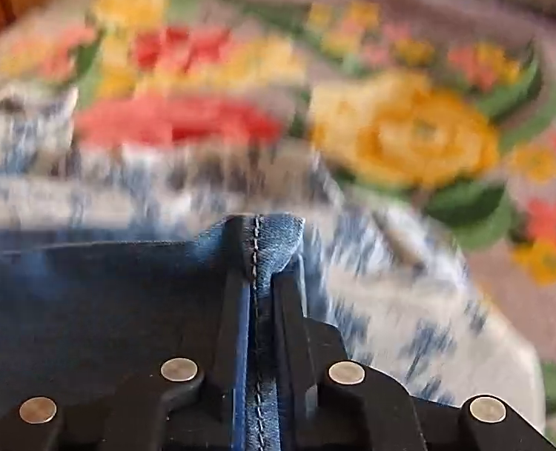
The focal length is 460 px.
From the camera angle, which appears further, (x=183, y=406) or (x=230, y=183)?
(x=230, y=183)

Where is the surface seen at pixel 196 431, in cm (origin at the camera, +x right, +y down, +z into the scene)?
(-1.3, 3.5, 7.0)

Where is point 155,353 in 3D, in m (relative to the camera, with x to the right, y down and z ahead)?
(-0.040, 0.044, 0.145)

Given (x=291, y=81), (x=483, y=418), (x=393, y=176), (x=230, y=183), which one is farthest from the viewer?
(x=291, y=81)

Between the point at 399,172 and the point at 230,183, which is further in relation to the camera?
the point at 399,172

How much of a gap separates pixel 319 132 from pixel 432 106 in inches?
8.29

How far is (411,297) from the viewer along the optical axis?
0.600 feet

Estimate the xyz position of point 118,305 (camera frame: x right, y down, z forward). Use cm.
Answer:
(-5.6, 3.0, 15.5)

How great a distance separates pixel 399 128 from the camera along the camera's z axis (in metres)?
0.681

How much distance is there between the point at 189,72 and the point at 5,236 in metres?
0.683

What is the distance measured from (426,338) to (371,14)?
35.73 inches

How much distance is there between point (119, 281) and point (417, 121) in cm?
62.7

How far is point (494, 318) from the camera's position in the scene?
17.5 cm

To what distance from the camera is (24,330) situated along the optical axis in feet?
0.491

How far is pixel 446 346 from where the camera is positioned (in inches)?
6.63

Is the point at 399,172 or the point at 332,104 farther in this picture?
the point at 332,104

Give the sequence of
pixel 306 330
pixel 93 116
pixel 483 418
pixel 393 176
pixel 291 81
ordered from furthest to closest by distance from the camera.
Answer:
pixel 291 81 > pixel 93 116 > pixel 393 176 > pixel 306 330 > pixel 483 418

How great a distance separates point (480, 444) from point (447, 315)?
12.1 cm

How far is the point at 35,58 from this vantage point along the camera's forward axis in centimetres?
79.5

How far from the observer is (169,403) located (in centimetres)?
7.3

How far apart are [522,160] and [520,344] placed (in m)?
0.556

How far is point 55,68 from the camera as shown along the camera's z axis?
780 millimetres

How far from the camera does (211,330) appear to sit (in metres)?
0.094
